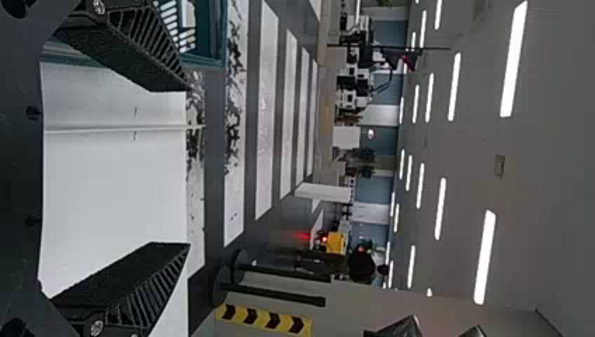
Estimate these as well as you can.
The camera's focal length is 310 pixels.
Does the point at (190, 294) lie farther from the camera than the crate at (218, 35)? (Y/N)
Y
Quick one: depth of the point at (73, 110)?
roughly 38 centimeters
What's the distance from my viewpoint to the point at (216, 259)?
roughly 245 centimeters
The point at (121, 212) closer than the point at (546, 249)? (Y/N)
Y
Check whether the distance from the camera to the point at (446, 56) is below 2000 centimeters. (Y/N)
Y
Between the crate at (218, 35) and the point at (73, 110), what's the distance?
roughly 21 centimeters
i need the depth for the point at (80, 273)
roughly 40 centimeters
